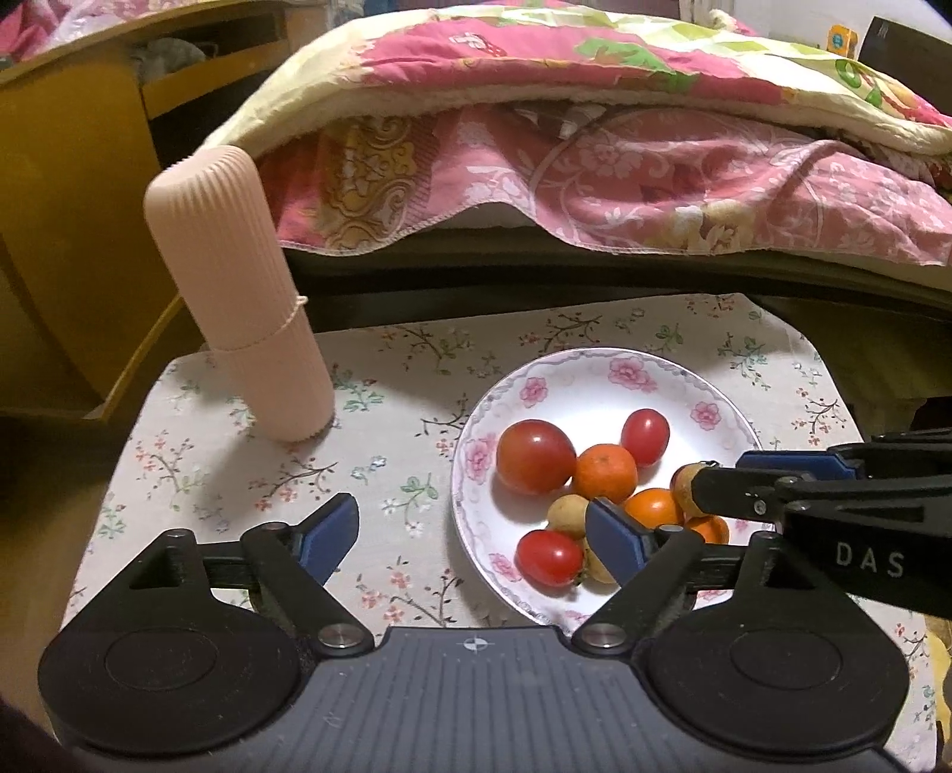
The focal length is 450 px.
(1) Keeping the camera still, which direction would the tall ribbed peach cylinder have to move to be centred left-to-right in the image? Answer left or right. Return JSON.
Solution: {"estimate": "right"}
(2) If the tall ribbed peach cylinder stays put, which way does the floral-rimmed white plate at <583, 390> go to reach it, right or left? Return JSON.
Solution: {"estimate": "left"}
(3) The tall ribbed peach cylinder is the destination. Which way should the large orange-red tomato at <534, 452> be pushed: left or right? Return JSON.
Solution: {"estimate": "left"}
